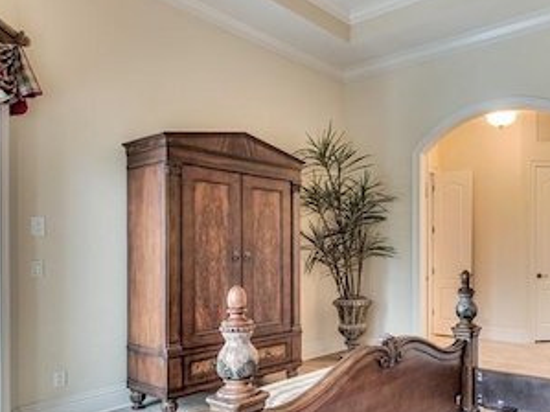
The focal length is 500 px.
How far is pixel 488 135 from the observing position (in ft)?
21.4

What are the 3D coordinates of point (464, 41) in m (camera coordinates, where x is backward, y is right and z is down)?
(-4.91, 1.95, -1.67)

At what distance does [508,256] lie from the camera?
622 centimetres

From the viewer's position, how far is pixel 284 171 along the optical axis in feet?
14.7

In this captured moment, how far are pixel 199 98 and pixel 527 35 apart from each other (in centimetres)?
308

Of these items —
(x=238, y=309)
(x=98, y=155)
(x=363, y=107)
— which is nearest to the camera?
(x=238, y=309)

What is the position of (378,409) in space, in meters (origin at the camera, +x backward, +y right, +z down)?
(-2.23, 0.49, 0.97)

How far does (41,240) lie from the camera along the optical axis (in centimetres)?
380

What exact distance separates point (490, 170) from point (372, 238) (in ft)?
7.31

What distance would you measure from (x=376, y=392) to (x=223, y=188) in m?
2.24

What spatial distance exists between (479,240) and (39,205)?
520 cm

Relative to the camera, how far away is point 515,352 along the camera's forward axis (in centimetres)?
535

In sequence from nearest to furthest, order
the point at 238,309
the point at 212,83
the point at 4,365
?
1. the point at 238,309
2. the point at 4,365
3. the point at 212,83

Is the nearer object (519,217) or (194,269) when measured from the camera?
(194,269)

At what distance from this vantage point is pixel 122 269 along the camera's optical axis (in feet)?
13.6

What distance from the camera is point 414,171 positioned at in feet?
17.3

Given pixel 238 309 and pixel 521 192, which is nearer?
pixel 238 309

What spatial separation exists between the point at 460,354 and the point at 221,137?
241 centimetres

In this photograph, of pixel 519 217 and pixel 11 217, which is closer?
pixel 11 217

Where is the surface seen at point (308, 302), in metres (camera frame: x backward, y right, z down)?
(-5.48, 0.40, 1.08)

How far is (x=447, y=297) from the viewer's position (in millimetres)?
6739

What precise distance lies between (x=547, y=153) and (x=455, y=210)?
57.5 inches

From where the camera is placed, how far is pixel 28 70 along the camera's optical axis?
3.56m
